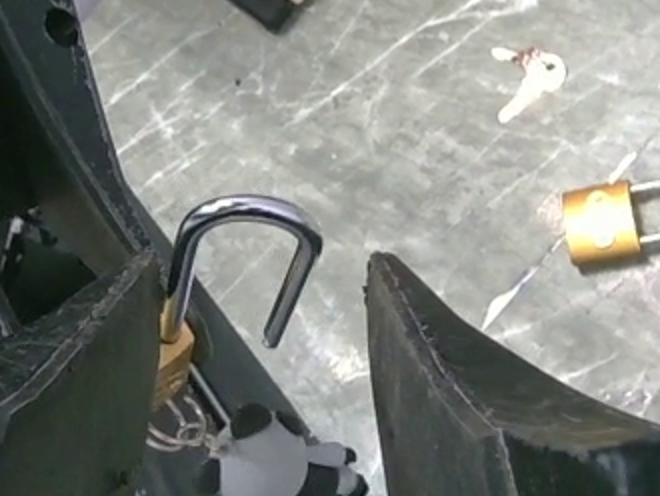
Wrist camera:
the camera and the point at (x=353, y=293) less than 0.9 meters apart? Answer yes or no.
yes
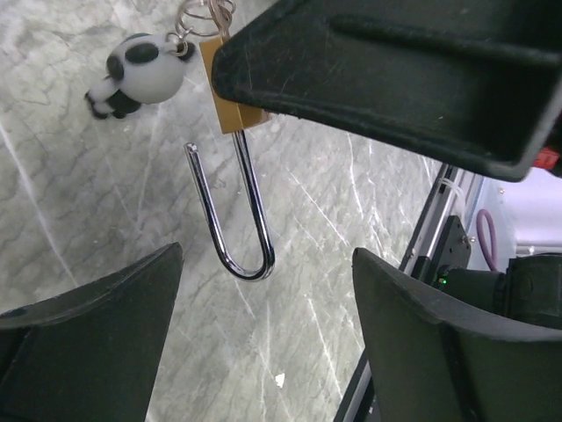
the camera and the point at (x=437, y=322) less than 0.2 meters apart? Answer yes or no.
yes
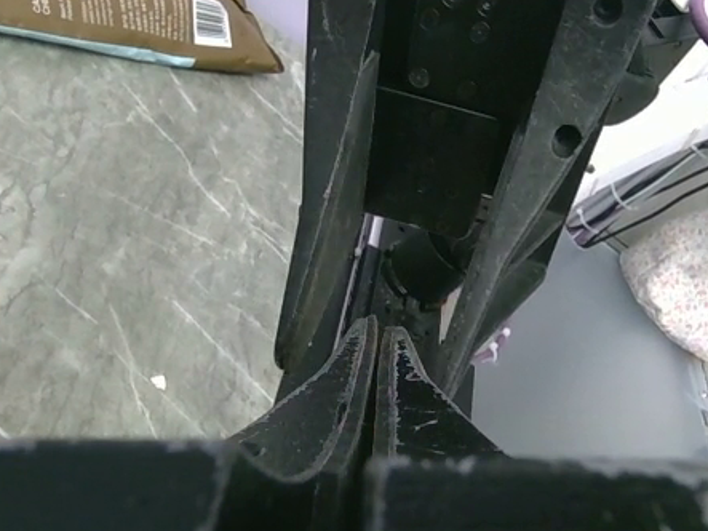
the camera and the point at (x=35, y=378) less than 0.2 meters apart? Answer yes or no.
no
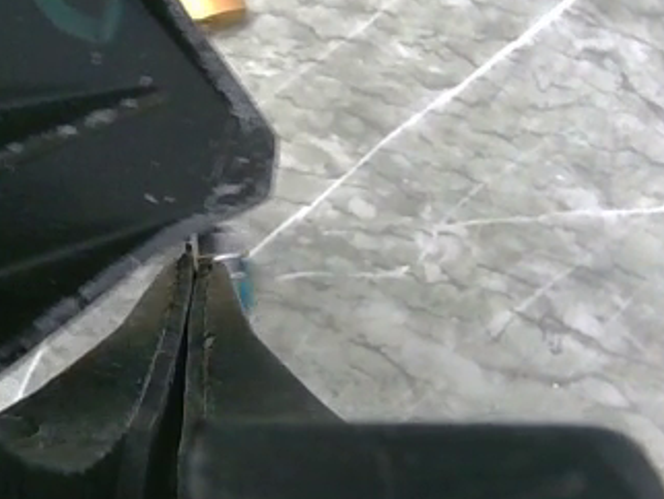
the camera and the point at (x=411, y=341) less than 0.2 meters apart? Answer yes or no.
no
